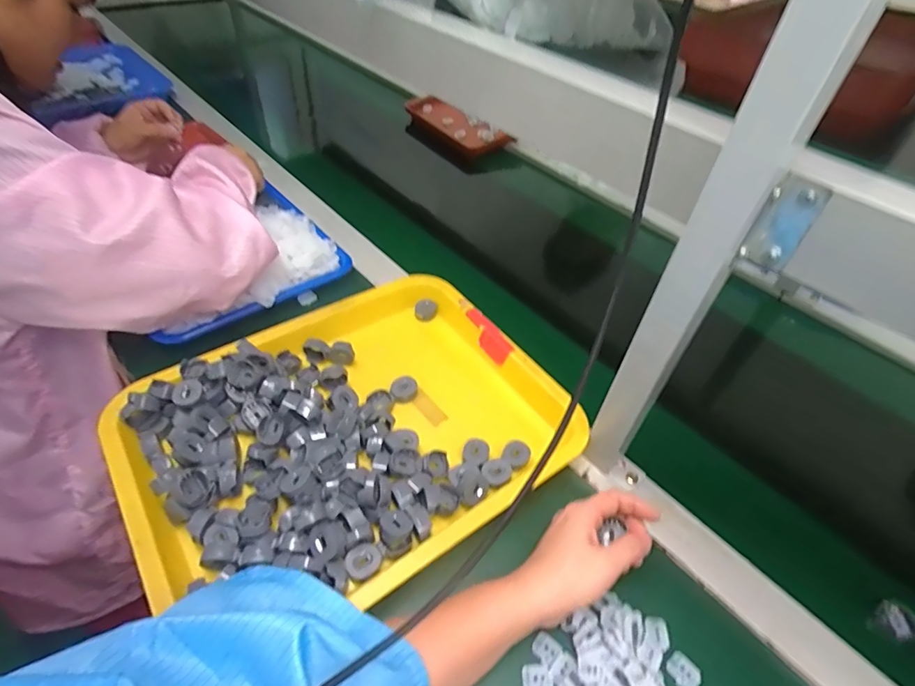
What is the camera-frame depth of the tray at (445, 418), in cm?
47.2
